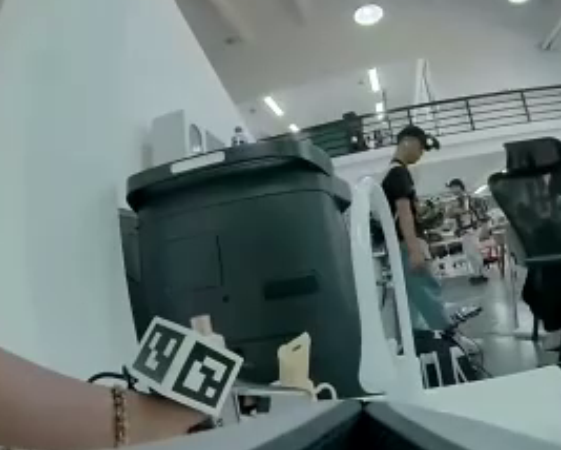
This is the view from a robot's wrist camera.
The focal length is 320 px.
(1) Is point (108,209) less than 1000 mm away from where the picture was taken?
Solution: yes
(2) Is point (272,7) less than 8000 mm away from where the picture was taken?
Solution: yes
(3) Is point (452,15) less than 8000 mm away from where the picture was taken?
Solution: yes
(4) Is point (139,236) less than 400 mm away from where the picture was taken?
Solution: no
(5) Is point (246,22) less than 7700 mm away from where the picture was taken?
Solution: yes
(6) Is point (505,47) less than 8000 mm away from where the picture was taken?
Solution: yes
